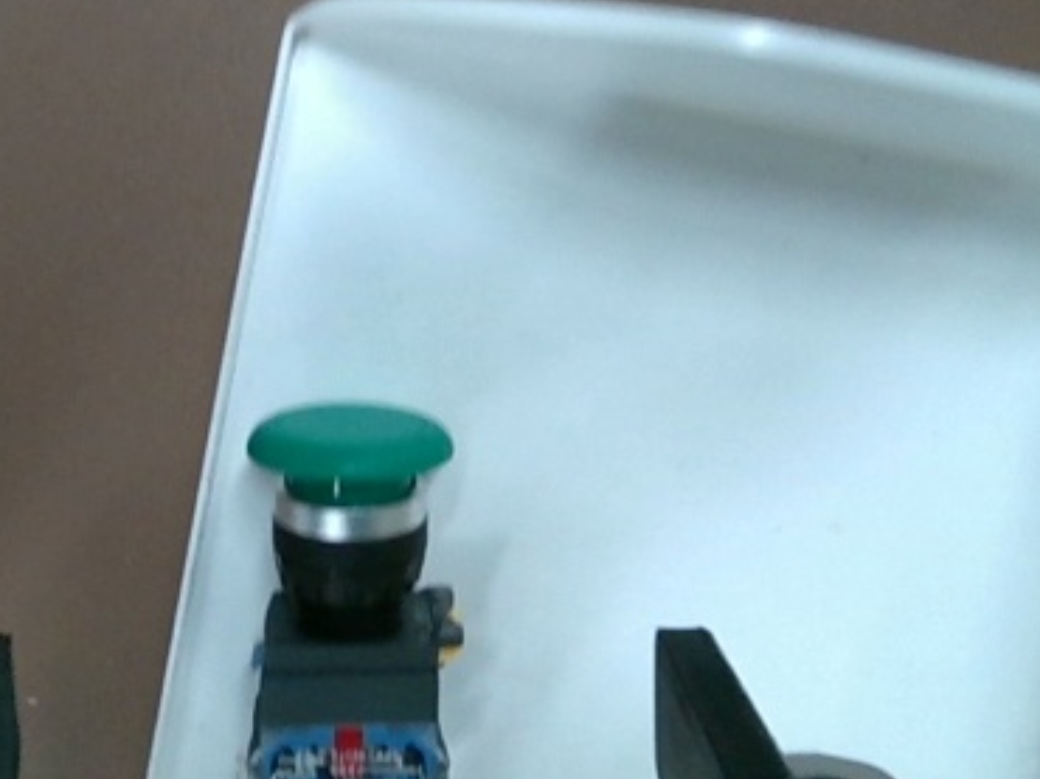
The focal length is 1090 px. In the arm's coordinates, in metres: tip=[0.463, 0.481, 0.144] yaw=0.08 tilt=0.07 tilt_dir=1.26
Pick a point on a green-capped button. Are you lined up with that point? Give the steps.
Green-capped button: pixel (338, 454)
Going straight down, the gripper lands at: (339, 585)
Error right in the image ≈ 0.001 m
Error up in the image ≈ 0.024 m
Image right, in the arm's axes = (cos(yaw), sin(yaw)) = (cos(0.08), sin(0.08)) = (0.997, 0.080)
Image up, in the arm's axes = (-sin(yaw), cos(yaw)) = (-0.080, 0.997)
Move = error right × image right + error up × image up = 0.001 × (0.997, 0.080) + 0.024 × (-0.080, 0.997) = (-0.001, 0.024) m
Goal = tip + move = (0.463, 0.481) + (-0.001, 0.024) = (0.462, 0.505) m
Distance to move = √((-0.001)² + 0.024²) = 0.024 m
Lined up (within 0.02 m)? 0.024 ≥ 0.02, so no
